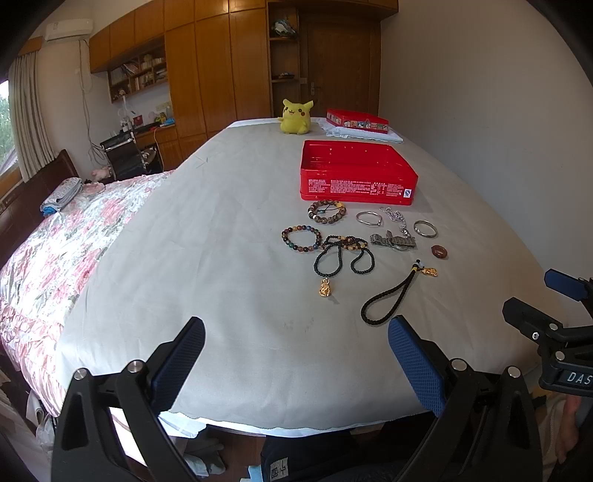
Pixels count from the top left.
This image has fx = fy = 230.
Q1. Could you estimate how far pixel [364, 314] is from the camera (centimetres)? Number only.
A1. 25.5

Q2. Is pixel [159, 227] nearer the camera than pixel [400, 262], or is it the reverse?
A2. pixel [400, 262]

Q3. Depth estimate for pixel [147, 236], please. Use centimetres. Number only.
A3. 38.4

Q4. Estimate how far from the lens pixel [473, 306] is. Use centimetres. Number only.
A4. 24.9

